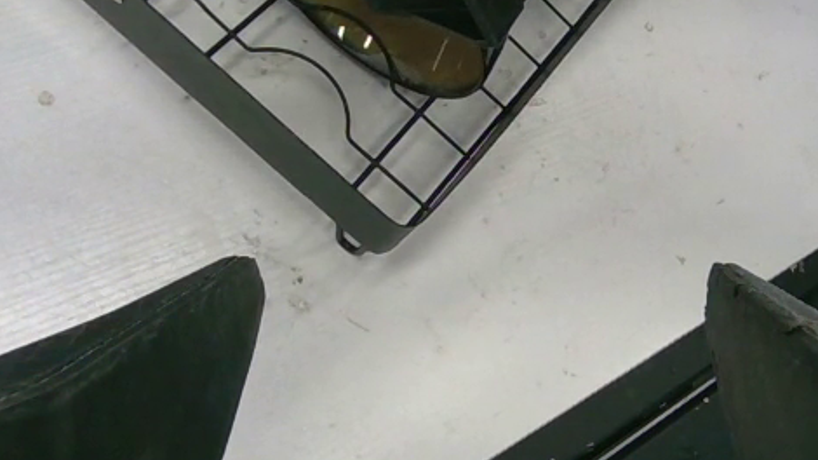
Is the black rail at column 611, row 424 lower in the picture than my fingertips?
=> yes
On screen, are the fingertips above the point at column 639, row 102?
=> no
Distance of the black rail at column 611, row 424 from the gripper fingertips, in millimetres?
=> approx. 281mm
